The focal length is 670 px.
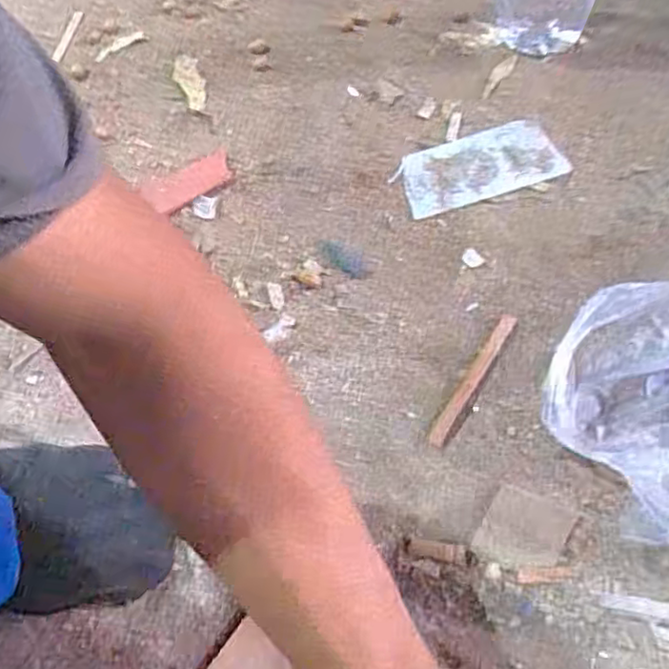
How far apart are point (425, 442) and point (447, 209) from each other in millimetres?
209

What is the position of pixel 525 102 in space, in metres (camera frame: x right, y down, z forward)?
(0.178, -0.217, 0.624)

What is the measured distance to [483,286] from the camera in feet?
1.641

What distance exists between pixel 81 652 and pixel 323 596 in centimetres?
19.5

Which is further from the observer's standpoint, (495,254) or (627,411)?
(495,254)

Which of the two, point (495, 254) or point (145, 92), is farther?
point (145, 92)

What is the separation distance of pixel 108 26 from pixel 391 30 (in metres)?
0.313

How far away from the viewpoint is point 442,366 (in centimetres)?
46.1

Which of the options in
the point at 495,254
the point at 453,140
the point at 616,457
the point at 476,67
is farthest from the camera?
the point at 476,67

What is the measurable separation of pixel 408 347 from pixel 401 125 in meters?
0.238

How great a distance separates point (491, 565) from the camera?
1.246 feet

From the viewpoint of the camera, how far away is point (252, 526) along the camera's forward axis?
250 mm

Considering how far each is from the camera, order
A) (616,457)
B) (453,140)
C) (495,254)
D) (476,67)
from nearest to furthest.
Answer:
(616,457)
(495,254)
(453,140)
(476,67)

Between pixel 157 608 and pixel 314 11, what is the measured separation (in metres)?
0.630

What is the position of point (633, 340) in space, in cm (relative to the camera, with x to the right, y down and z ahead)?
(19.5, 0.4, 43.7)

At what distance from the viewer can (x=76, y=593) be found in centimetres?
38.2

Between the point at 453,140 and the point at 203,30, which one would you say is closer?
the point at 453,140

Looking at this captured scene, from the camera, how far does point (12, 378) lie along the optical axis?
472 millimetres

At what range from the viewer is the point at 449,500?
0.404 metres

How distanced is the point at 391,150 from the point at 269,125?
0.119 metres

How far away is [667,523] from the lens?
1.300 ft

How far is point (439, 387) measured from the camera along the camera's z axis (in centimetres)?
45.1

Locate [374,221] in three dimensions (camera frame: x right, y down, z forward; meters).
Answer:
(0.032, -0.091, 0.538)
